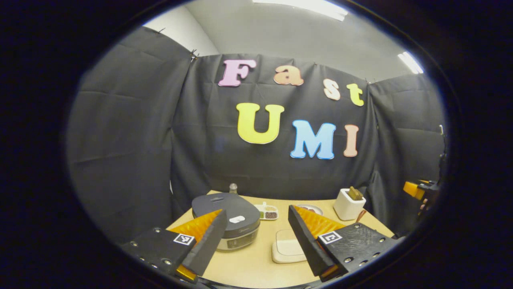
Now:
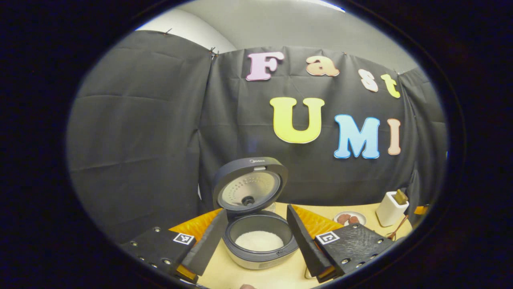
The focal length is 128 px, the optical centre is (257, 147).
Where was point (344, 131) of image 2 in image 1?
[300, 134]
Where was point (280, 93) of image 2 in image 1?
[246, 99]
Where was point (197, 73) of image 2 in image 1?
[176, 74]
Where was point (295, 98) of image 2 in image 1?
[259, 104]
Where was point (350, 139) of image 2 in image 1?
[306, 142]
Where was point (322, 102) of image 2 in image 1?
[282, 109]
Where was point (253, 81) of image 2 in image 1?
[224, 86]
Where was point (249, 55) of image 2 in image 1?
[225, 61]
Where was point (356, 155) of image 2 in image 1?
[311, 155]
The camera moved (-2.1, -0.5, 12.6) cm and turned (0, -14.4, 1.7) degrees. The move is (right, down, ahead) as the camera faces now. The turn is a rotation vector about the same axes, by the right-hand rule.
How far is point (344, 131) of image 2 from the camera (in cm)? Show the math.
Match in image 1: (300, 134)
Lens distortion: too large to triangulate
Estimated depth ≈ 67.5 cm
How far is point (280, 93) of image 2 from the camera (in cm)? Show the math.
Match in image 1: (246, 99)
Lens distortion: too large to triangulate
Estimated depth ≈ 78.0 cm
